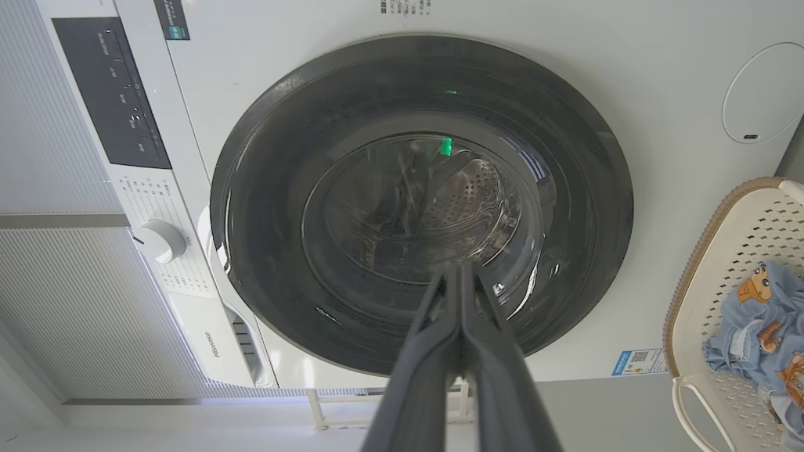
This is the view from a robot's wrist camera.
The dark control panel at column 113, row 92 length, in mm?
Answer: around 144mm
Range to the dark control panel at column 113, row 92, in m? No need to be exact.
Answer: around 0.36m
